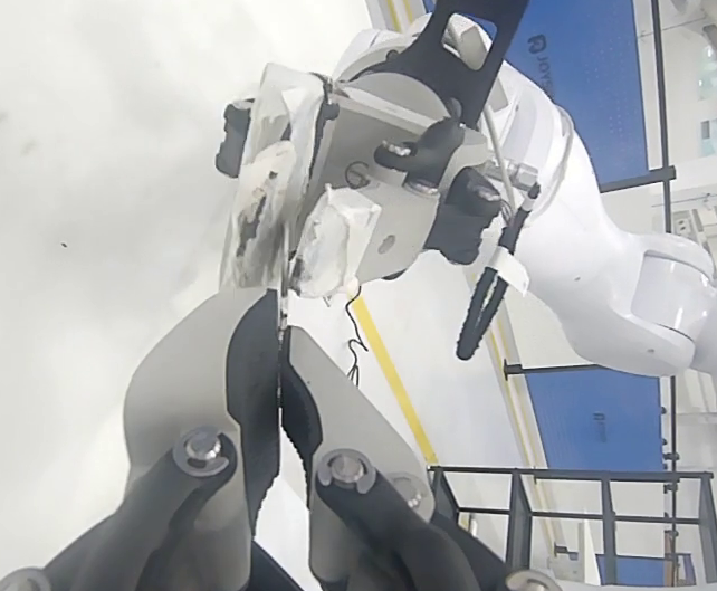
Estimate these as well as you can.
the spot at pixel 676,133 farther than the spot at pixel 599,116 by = 2.81 m.
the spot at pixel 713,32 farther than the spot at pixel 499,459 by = 1.85 m.
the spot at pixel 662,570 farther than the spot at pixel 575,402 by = 0.91 m.
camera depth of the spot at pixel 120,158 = 0.24 m.
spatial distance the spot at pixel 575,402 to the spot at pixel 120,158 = 4.42 m.
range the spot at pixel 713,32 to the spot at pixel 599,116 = 3.89 m.
